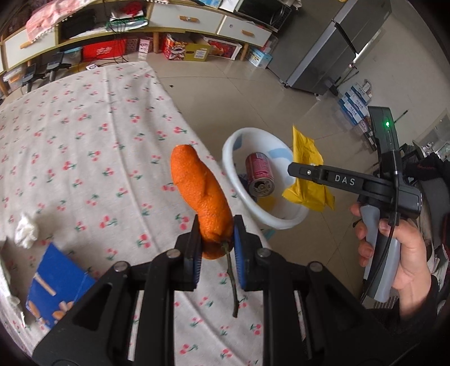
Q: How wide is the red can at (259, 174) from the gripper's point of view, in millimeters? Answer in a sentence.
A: A grasp on the red can at (259, 174) requires a jaw opening of about 47 mm.
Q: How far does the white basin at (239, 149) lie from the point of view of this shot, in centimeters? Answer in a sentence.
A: The white basin at (239, 149) appears at a camera distance of 34.5 cm.
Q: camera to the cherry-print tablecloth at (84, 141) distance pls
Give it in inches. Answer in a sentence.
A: Along the camera's viewing axis, the cherry-print tablecloth at (84, 141) is 6.5 in out.
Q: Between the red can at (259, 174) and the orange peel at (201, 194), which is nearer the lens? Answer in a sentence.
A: Out of the orange peel at (201, 194) and the red can at (259, 174), closest to the camera is the orange peel.
